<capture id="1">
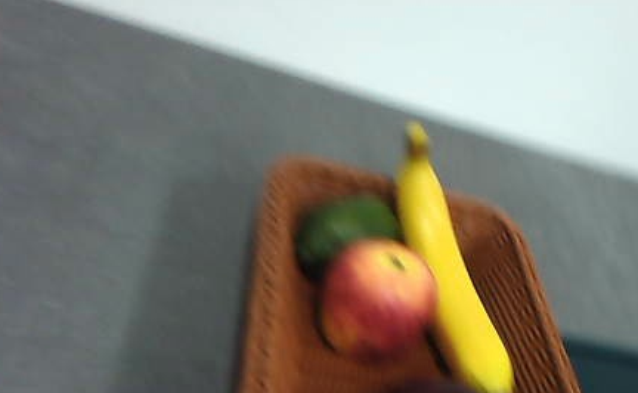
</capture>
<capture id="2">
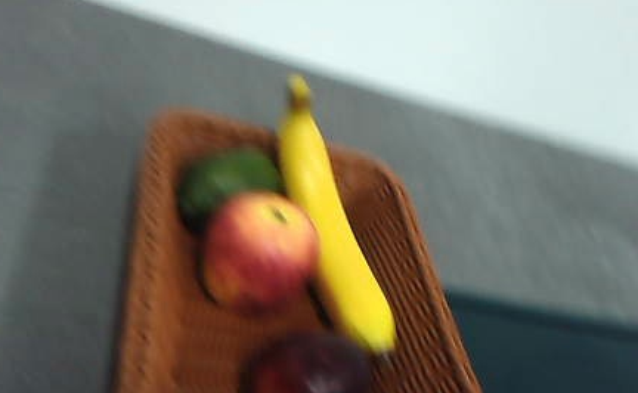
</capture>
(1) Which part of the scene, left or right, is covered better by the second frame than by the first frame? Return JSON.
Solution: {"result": "right"}
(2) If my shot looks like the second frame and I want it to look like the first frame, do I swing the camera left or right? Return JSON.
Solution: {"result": "left"}
